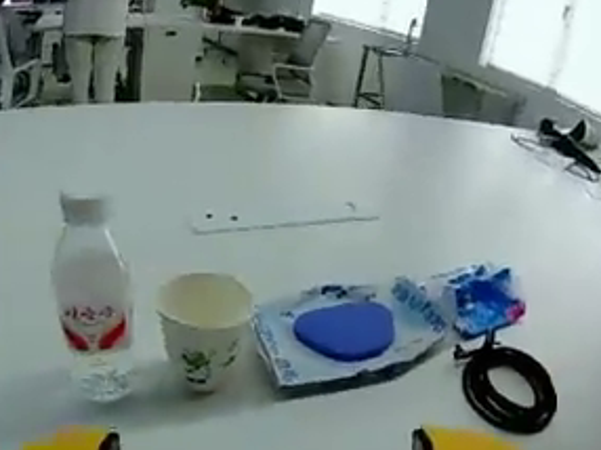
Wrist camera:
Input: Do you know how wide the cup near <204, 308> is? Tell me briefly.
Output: Best guess: 6.2 centimetres.
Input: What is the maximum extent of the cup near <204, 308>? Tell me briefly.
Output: Somewhere around 9.6 centimetres.
